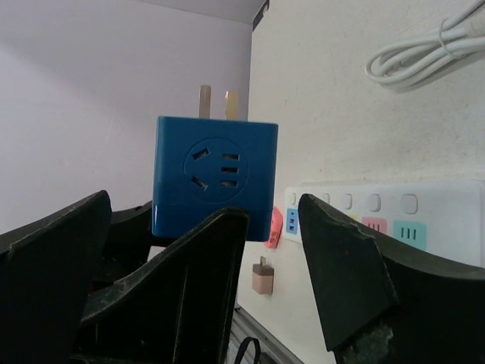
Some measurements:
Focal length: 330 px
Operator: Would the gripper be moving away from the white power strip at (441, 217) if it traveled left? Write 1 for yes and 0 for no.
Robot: 1
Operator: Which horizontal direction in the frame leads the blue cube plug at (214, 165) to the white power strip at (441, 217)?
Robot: right
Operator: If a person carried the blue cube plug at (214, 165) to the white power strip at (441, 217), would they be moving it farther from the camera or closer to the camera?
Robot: farther
